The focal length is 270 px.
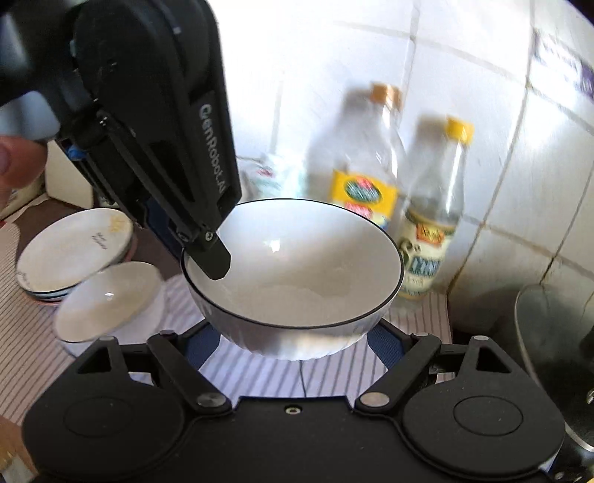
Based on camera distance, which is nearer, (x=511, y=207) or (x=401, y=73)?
(x=401, y=73)

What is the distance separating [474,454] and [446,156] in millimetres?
285

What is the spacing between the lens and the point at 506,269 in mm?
316

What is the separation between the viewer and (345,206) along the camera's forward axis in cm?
28.6

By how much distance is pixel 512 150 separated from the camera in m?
0.238

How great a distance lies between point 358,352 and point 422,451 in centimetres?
26.5

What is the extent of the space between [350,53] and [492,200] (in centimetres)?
24.9

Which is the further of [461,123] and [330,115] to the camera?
[330,115]

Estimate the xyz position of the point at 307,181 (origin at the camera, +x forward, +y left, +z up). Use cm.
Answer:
(35.0, -1.9, 9.9)

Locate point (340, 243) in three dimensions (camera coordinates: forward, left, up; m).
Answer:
(0.155, -0.027, 0.008)

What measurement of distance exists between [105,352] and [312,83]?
33.0 cm

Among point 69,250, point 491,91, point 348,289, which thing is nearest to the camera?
point 348,289

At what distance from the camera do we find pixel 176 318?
295 mm

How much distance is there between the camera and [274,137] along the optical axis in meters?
0.339

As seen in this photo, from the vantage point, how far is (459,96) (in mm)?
233

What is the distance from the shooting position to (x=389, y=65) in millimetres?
243

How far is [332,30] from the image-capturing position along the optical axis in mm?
237

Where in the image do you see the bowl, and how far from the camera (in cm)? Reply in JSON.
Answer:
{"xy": [297, 267], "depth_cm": 15.7}
